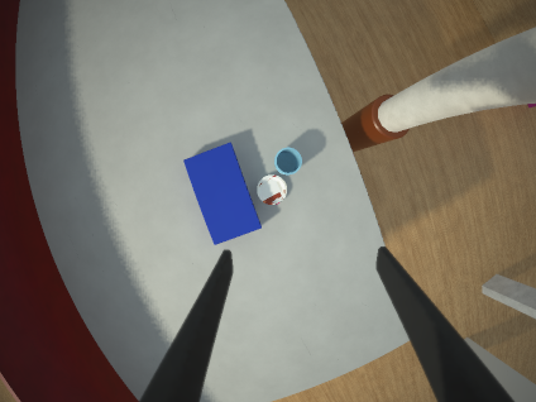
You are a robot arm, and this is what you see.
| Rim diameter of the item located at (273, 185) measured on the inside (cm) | 5 |
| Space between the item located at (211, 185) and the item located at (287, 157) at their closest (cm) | 6 |
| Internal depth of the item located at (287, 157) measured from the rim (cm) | 3 |
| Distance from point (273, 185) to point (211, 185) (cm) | 11 |
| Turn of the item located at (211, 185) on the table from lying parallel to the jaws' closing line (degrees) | 71 |
